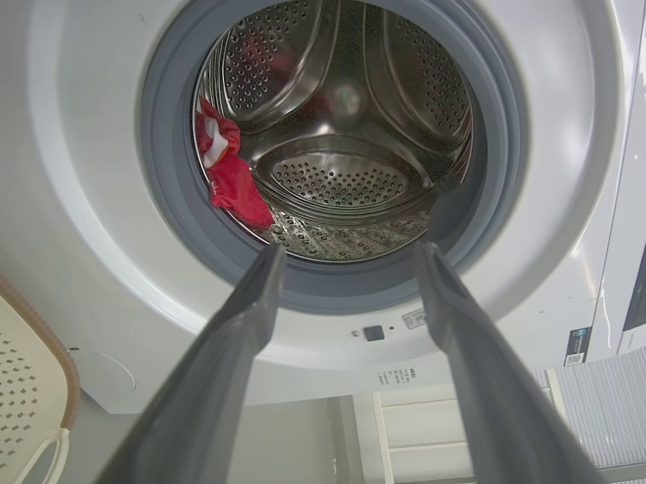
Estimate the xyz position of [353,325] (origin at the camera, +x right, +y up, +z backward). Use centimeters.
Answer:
(3.8, -10.3, -41.2)

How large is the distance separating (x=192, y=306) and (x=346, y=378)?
0.698 ft

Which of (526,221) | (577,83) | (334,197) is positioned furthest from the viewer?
(334,197)

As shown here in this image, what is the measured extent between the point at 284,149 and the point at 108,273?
426 mm

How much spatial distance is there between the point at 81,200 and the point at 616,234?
0.525 meters

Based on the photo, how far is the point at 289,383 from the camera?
0.457 m

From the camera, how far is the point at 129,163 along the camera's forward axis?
32.7cm

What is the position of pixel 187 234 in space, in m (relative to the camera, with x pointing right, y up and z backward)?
(-0.142, 0.008, -0.362)

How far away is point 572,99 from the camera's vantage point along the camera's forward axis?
9.58 inches

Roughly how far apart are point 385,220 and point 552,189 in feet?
1.560

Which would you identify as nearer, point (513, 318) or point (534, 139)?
point (534, 139)

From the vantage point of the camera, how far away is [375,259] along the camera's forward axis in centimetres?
42.8

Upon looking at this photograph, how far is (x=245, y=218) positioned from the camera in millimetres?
439

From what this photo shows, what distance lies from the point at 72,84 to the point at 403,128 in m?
0.528

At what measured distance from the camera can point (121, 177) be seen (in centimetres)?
33.5

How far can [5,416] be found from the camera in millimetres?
393

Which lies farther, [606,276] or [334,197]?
[334,197]

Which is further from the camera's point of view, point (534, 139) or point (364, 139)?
point (364, 139)

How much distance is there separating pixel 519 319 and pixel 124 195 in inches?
17.27

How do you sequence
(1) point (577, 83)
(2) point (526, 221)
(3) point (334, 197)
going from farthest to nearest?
(3) point (334, 197) → (2) point (526, 221) → (1) point (577, 83)

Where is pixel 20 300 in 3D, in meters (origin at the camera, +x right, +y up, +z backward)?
(-0.314, -0.061, -0.362)

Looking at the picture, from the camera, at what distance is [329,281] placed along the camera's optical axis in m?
0.413

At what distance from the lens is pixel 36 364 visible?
1.276ft
